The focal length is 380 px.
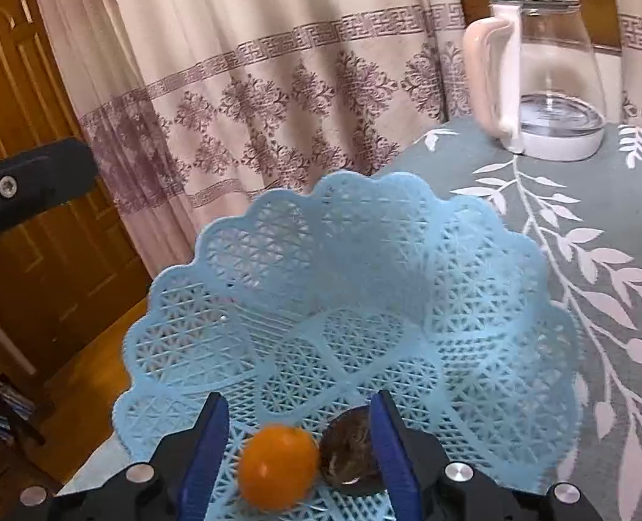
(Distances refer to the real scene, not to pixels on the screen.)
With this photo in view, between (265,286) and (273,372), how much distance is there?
0.174 feet

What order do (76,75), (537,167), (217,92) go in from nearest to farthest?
(537,167)
(217,92)
(76,75)

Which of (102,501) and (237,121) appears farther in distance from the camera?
(237,121)

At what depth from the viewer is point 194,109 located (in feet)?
3.477

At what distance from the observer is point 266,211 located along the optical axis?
0.714 ft

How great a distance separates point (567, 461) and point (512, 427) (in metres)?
0.044

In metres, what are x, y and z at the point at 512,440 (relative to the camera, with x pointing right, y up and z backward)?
(0.084, -0.074, -0.133)

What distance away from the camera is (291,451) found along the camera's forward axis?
0.462 ft

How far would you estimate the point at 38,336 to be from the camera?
4.462 ft

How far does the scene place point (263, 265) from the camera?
0.228 m

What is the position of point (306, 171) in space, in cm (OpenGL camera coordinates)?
(-3.3, 20.5, -84.7)

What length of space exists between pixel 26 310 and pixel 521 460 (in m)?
1.830

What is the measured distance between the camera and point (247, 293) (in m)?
0.226

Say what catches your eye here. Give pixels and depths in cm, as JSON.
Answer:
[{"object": "brown fruit", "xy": [350, 452], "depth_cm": 14.8}, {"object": "basket", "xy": [499, 293], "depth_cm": 17.4}, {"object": "orange", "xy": [279, 467], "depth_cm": 13.5}]

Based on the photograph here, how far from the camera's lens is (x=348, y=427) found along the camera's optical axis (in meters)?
0.158

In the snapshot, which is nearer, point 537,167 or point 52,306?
point 537,167

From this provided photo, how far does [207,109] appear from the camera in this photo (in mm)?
1066

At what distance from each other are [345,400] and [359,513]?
67 millimetres
